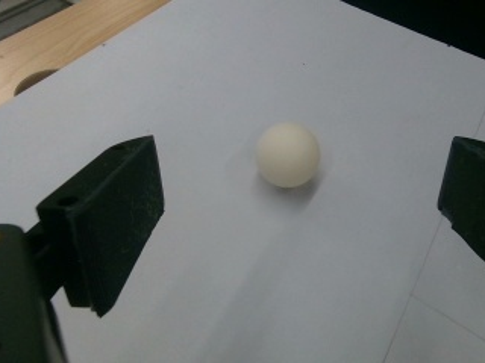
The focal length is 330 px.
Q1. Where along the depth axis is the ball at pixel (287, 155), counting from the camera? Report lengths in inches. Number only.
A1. 7.3

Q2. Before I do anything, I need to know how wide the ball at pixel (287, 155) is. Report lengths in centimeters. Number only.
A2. 3.8

